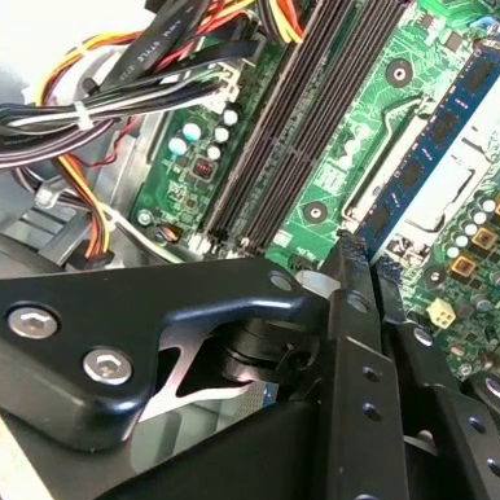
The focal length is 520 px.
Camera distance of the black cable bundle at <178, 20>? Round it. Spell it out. sixteen centimetres
